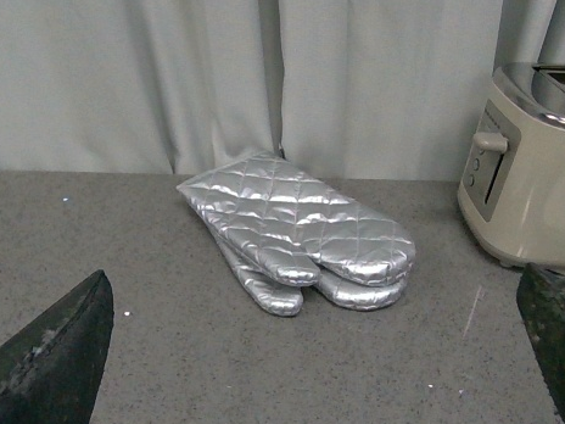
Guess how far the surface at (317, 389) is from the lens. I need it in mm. 408mm
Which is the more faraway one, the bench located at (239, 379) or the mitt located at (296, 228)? the mitt
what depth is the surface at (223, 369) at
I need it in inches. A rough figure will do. 16in
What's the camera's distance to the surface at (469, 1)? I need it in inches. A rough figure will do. 21in
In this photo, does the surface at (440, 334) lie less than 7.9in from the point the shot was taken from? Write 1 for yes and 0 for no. 0
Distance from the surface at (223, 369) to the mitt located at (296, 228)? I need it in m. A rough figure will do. 0.18m
